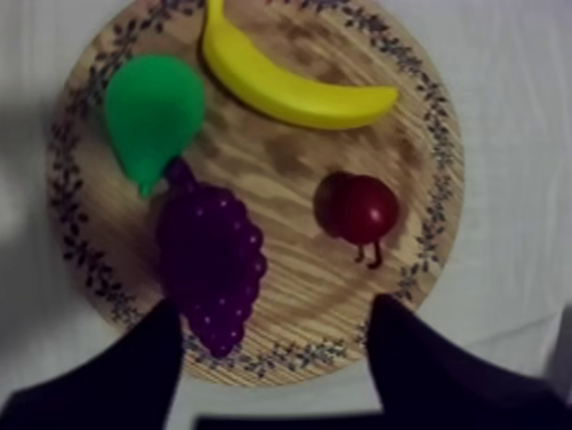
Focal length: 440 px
less depth (pixel (453, 287) vs pixel (1, 380)): Pixel (1, 380)
depth order pixel (444, 219) vs pixel (251, 24) - farther: Pixel (444, 219)
spatial distance pixel (444, 219) to pixel (510, 241): 3.9 inches
pixel (510, 241) observed depth: 15.5 inches
dist pixel (274, 160) to pixel (432, 80): 6.0 inches
pixel (432, 80) depth value: 13.6 inches
depth reading for pixel (274, 160): 12.8 inches
